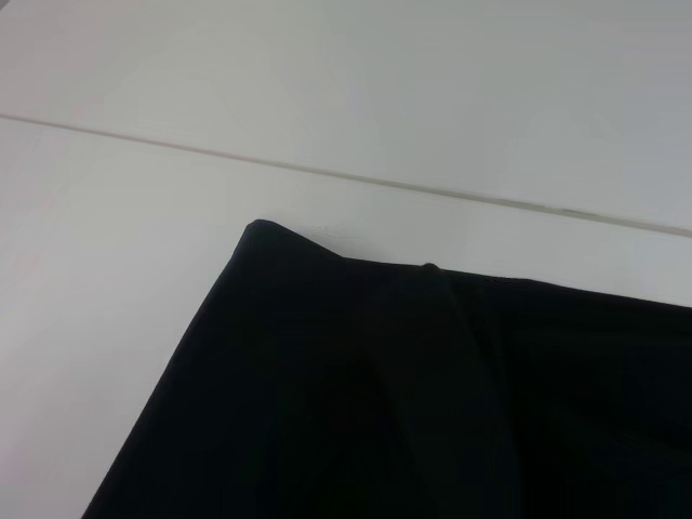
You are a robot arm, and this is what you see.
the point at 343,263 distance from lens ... 34.7 centimeters
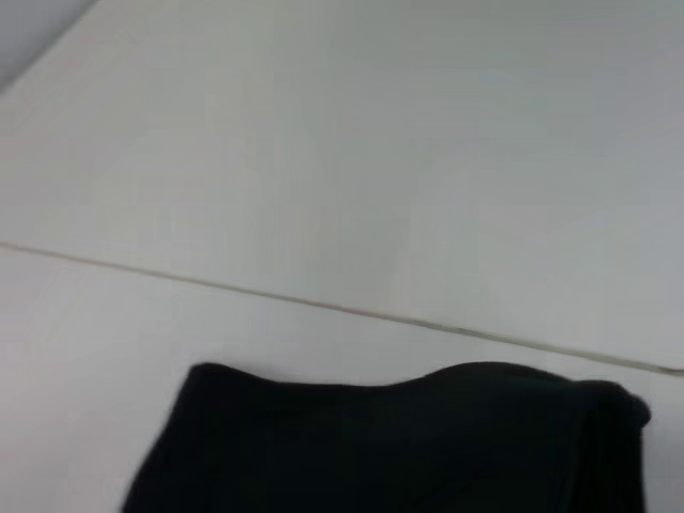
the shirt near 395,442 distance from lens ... 34.1 centimeters
